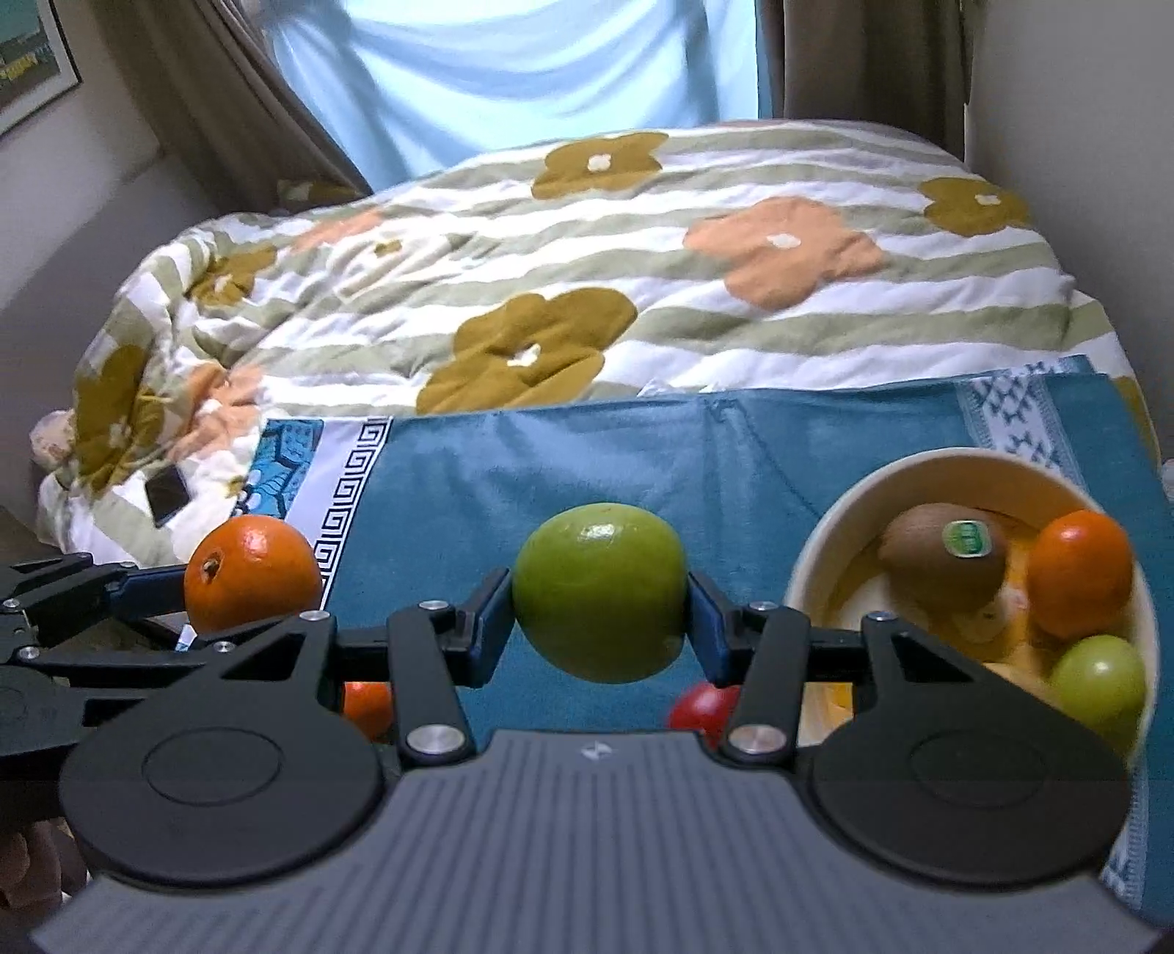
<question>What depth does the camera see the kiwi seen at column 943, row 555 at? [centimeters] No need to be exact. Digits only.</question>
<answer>19</answer>
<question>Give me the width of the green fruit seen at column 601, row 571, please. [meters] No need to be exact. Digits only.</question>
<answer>0.04</answer>
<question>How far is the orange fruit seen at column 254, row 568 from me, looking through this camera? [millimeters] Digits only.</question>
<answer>144</answer>
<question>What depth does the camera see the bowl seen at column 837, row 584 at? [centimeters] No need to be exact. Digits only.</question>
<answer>23</answer>
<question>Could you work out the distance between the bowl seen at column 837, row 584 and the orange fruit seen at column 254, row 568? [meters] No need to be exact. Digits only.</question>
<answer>0.23</answer>
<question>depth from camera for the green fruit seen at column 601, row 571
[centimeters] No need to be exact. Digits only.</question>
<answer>12</answer>
